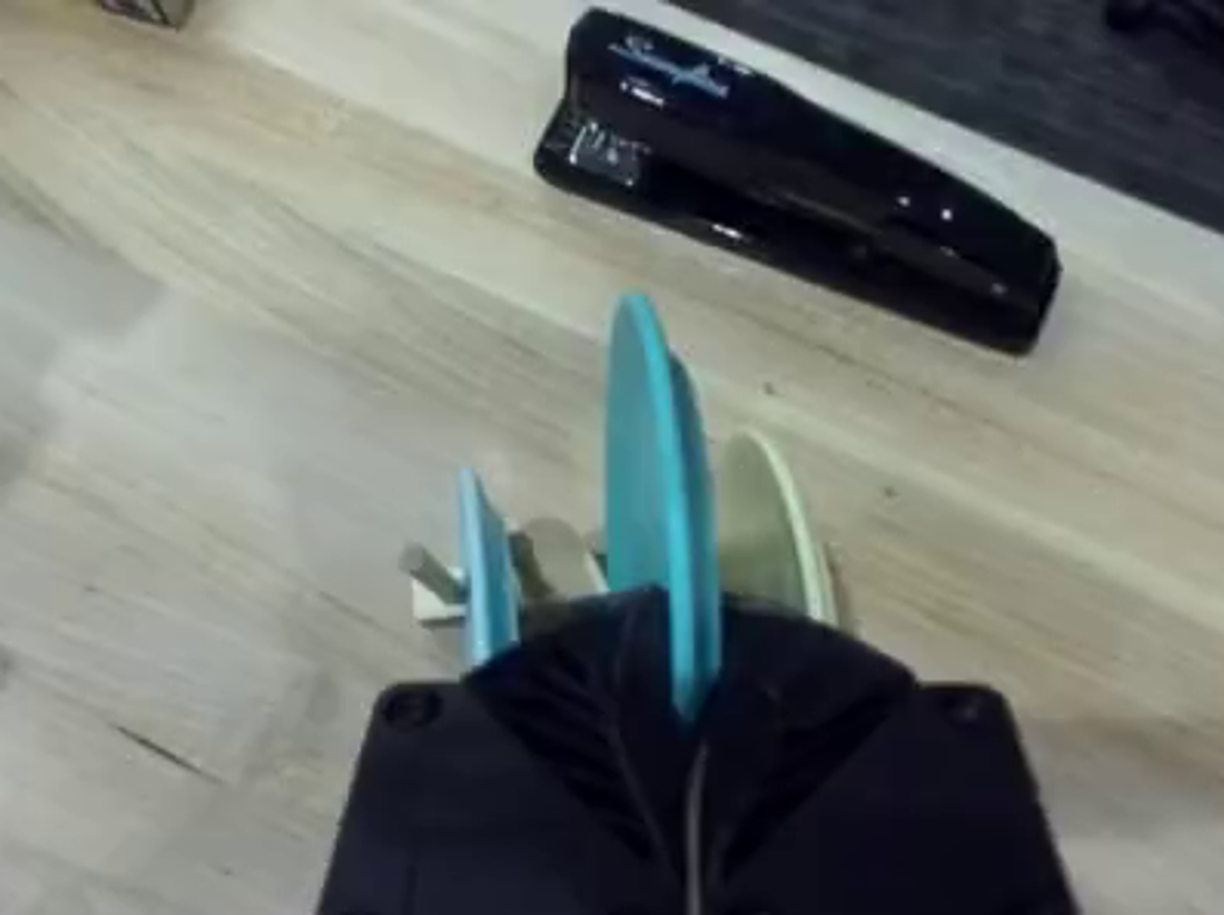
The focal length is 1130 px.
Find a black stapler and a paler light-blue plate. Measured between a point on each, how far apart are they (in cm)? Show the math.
Black stapler: at (800, 180), depth ≈ 35.7 cm
Paler light-blue plate: at (485, 571), depth ≈ 25.1 cm
Difference in the image plane ≈ 14.5 cm
Depth difference = 35.7 − 25.1 = 10.6 cm
Straight-line distance = √(difference in the image plane² + depth difference²) = √(14.5² + 10.6²) = 18.0 cm
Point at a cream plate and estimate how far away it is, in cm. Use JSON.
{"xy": [781, 525], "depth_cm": 26.2}
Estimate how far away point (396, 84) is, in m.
0.412
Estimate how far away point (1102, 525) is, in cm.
37.3
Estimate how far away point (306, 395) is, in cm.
38.3
